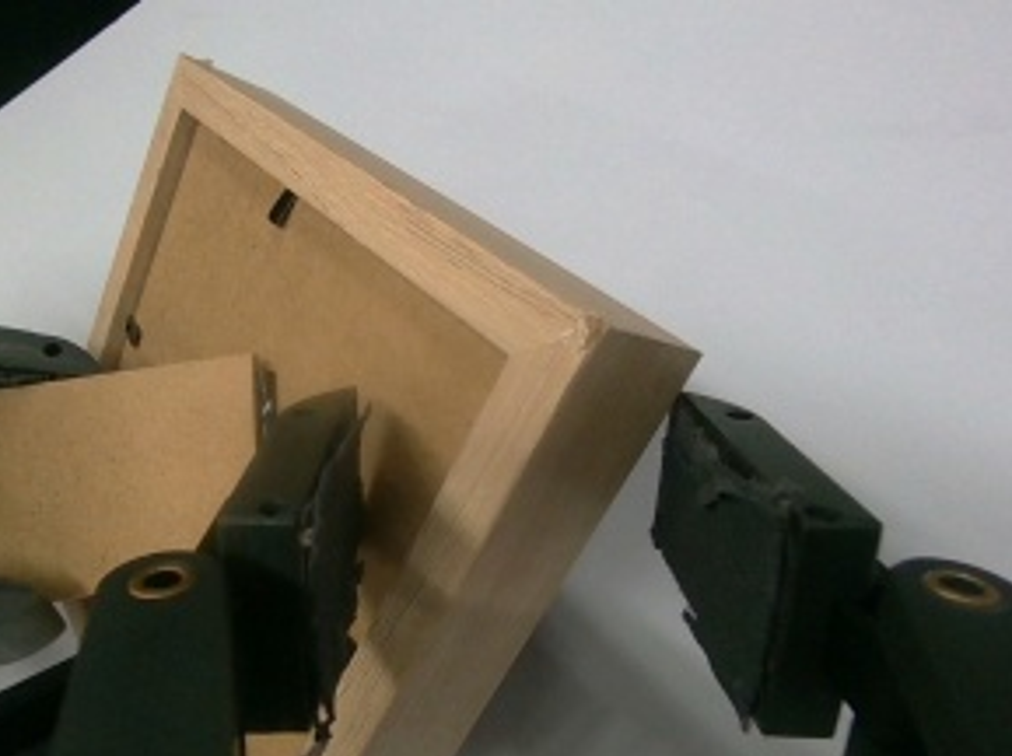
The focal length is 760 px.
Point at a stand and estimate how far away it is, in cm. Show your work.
Position in the image: (57, 463)
Endpoints: (35, 388), (67, 595)
Apparent size = √((67 - 35)² + (595 - 388)²) = 209 px
Real size ≈ 3.6 cm
Distance = focal length · real size / apparent size = 760 · 3.6 / 209 = 13.1 cm
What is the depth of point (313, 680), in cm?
7.5
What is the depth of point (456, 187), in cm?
24.7
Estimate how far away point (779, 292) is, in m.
0.182
